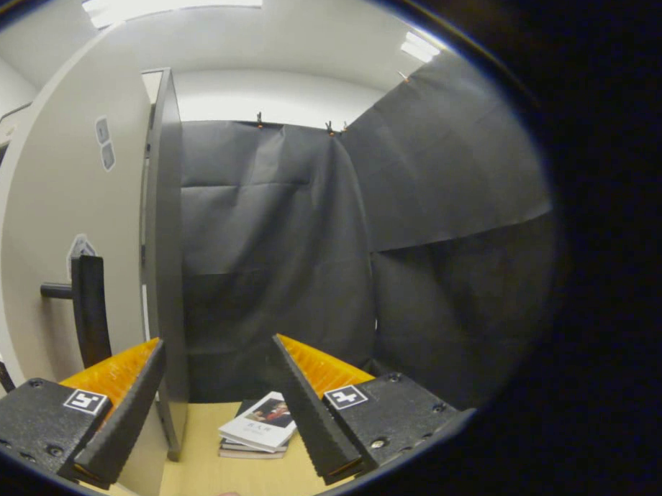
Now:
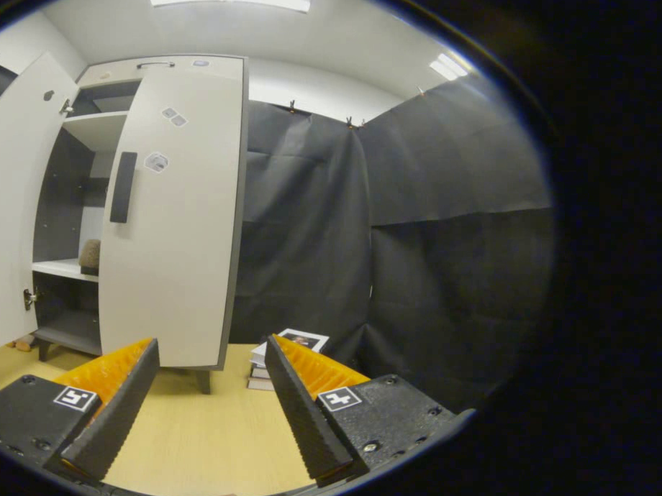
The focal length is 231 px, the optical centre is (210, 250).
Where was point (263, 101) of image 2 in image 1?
[224, 120]
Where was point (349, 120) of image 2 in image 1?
[329, 125]
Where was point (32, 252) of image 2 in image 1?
out of view
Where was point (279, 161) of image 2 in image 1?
[251, 192]
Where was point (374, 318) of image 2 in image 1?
[381, 354]
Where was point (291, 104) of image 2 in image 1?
[258, 117]
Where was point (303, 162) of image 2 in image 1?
[279, 187]
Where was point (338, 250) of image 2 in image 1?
[333, 288]
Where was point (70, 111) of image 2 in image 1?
out of view
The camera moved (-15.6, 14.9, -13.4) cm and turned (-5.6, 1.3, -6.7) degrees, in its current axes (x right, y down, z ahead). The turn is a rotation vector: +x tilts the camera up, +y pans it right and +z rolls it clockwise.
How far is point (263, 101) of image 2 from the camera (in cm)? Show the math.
Match in image 1: (224, 120)
Lens distortion: too large to triangulate
Depth ≈ 100.2 cm
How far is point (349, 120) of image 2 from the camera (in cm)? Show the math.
Match in image 1: (329, 125)
Lens distortion: too large to triangulate
Depth ≈ 99.9 cm
